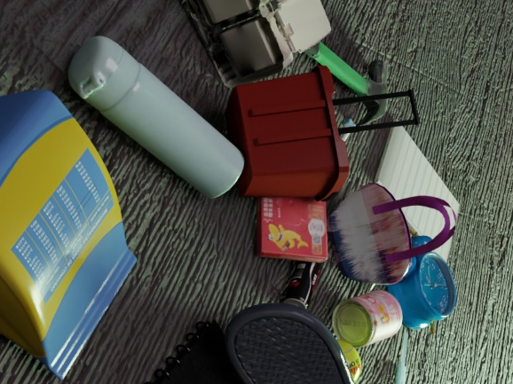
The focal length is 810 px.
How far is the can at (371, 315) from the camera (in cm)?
108.7
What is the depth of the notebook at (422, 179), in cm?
131.4
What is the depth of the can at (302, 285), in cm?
102.4
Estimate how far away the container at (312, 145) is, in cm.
96.6
